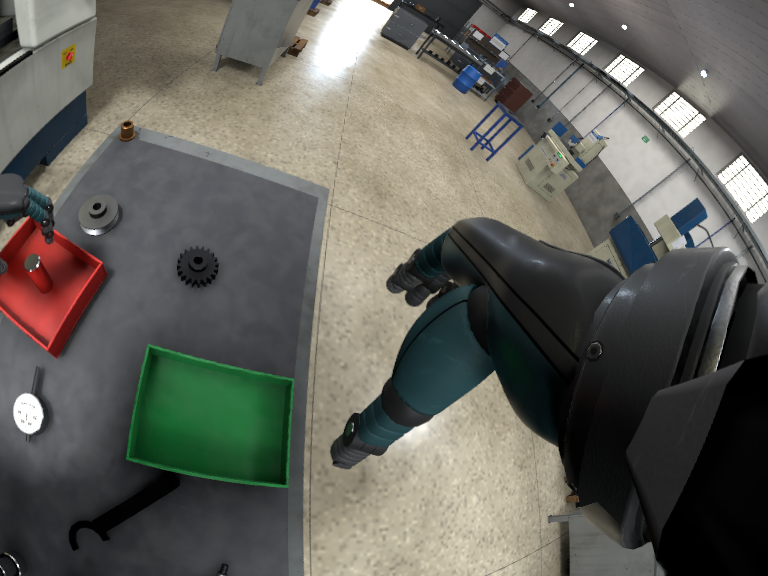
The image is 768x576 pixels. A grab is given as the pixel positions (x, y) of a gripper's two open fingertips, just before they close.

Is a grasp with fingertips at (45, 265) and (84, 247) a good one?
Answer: No

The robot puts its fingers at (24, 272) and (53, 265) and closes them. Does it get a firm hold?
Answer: Yes

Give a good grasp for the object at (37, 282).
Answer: [[27, 284], [50, 263]]

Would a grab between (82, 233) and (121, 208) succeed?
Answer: Yes

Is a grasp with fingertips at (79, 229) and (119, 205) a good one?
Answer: Yes

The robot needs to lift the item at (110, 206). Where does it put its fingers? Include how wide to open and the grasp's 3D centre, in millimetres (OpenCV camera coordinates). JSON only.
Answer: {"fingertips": [[77, 223], [120, 208]], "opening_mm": 90, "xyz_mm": [-502, -127, 387]}

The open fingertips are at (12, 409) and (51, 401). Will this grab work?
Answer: Yes

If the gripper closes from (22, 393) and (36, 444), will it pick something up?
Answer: Yes

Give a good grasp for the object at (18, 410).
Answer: [[11, 414], [56, 409]]

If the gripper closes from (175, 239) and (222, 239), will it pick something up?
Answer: No

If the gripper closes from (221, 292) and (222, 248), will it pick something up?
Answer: No

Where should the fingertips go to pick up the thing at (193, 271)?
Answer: [[172, 266], [223, 269]]

